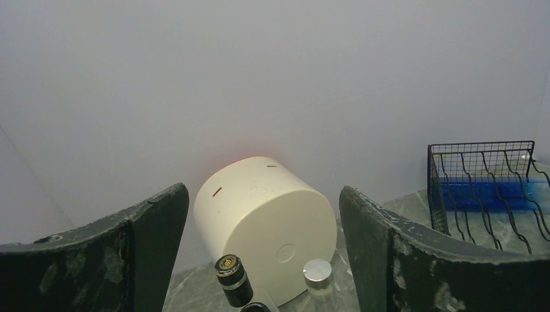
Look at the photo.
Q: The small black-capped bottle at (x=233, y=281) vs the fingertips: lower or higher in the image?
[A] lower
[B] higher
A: A
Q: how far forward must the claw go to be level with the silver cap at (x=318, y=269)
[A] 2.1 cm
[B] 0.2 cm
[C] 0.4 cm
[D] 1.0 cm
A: A
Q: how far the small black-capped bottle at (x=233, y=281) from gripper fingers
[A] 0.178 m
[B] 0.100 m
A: A
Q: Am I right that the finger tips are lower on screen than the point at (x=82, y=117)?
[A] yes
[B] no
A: A
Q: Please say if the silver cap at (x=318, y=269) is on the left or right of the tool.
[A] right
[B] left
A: A
